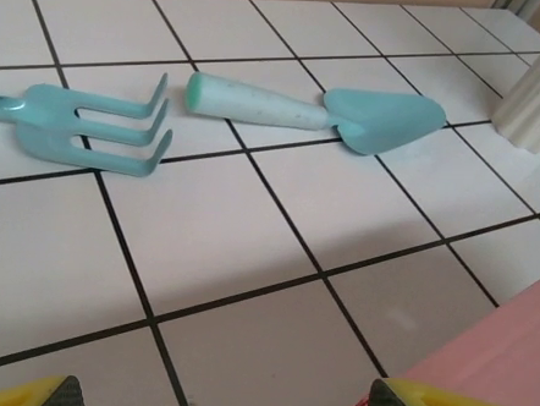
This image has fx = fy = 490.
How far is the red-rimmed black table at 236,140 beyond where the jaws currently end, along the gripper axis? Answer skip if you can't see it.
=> skip
From the wrist camera view, is the teal fork at 93,125 on the gripper's left side? Answer skip if you can't see it.
=> Yes
